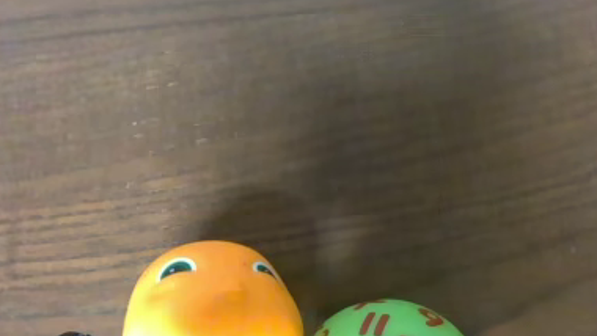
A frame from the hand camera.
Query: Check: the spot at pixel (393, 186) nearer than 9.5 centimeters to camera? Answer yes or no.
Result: no
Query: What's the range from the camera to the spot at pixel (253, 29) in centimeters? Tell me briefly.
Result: The spot at pixel (253, 29) sits about 25.4 centimeters away.
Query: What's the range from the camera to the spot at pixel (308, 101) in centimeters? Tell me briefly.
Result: I'd estimate 24.1 centimeters.
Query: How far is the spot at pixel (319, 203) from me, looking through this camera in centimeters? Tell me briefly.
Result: Its depth is about 22.6 centimeters.
